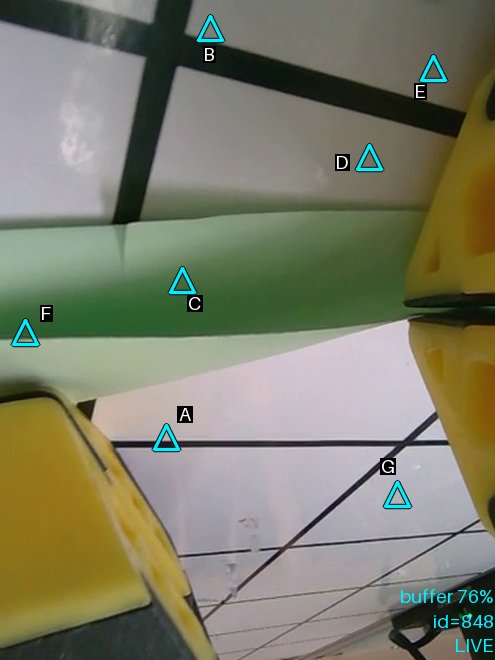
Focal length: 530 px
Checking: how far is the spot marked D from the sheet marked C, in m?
0.04 metres or so.
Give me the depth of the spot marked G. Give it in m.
0.21 metres, roughly.
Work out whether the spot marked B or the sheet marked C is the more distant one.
My answer is the sheet marked C.
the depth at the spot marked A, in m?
0.14 metres from the camera.
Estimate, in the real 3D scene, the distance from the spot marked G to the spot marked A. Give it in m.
Best guess: 0.12 metres.
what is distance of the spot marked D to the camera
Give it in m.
About 0.08 metres from the camera.
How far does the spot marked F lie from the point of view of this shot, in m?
Around 0.09 metres.
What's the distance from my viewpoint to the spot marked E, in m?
About 0.07 metres.
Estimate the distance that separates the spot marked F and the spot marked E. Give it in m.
I get 0.07 metres.
